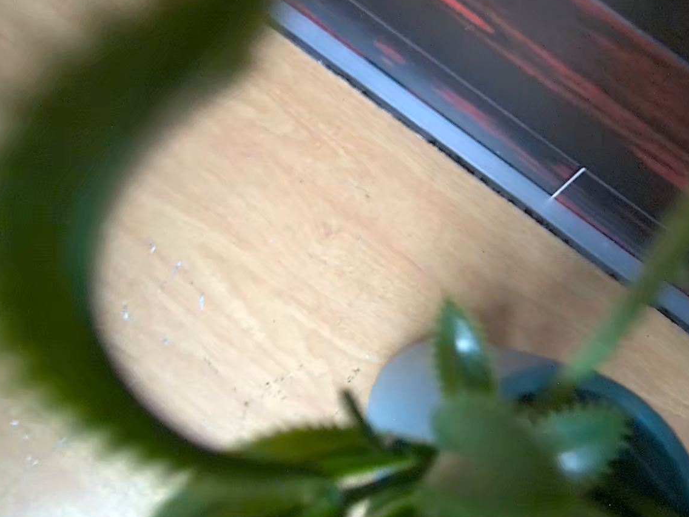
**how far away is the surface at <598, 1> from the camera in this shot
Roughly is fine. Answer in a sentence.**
The depth of the surface at <598, 1> is 19 cm.

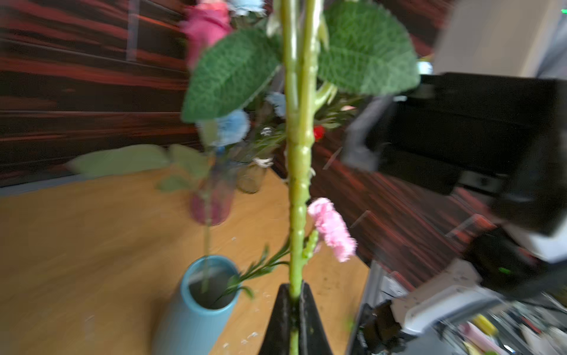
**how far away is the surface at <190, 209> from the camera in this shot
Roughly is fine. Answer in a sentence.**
The depth of the surface at <190, 209> is 54 cm.

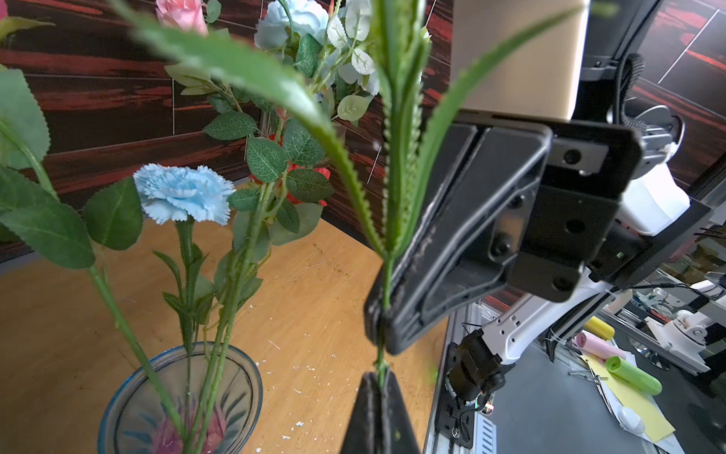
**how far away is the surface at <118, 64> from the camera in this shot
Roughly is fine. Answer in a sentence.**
The depth of the surface at <118, 64> is 46 cm.

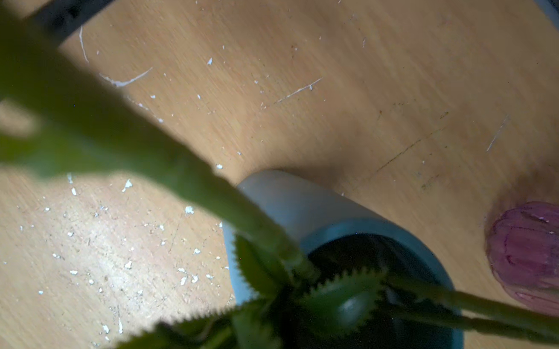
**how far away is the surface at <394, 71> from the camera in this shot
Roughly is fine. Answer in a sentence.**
The depth of the surface at <394, 71> is 34 cm.

